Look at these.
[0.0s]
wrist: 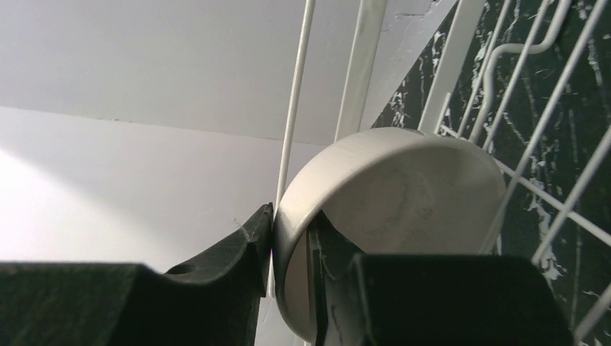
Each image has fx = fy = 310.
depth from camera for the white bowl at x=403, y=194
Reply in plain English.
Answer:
The white bowl at x=403, y=194 appears at a camera distance of 16.6 centimetres.
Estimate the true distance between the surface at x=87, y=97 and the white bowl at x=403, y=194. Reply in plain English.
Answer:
The segment joining the surface at x=87, y=97 and the white bowl at x=403, y=194 has a length of 66.9 centimetres.
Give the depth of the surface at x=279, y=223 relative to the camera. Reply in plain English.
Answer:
The surface at x=279, y=223 appears at a camera distance of 12.5 centimetres.
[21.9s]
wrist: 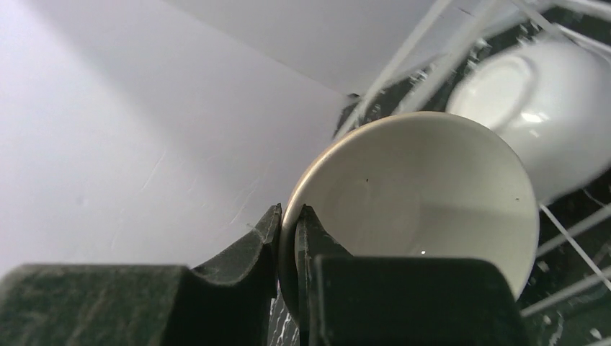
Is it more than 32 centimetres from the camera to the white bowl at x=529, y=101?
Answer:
no
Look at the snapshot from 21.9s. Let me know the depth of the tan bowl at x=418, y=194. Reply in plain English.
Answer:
The distance from the camera to the tan bowl at x=418, y=194 is 16.4 centimetres.
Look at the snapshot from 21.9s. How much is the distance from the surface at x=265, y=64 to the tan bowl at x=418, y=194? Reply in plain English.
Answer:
From the surface at x=265, y=64 to the tan bowl at x=418, y=194 it is 60.9 centimetres.
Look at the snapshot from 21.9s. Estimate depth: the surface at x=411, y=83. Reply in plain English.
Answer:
The depth at the surface at x=411, y=83 is 50.0 centimetres.
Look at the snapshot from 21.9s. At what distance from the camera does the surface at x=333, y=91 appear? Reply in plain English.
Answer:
The surface at x=333, y=91 is at a depth of 74.3 centimetres.
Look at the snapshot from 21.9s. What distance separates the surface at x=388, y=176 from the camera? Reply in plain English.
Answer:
The picture puts the surface at x=388, y=176 at a depth of 15.7 centimetres.
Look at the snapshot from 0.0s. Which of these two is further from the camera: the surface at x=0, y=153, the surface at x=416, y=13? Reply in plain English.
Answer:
Checking the surface at x=0, y=153 against the surface at x=416, y=13, the farther from the camera turns out to be the surface at x=0, y=153.
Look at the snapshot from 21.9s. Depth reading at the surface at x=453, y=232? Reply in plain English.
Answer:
The camera is separated from the surface at x=453, y=232 by 16.4 centimetres.
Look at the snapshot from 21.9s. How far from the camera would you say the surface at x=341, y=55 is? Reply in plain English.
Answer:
The surface at x=341, y=55 sits 59.5 centimetres from the camera.
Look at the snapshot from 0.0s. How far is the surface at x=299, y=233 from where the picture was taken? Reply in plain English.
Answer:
Along the camera's viewing axis, the surface at x=299, y=233 is 11.4 centimetres out.
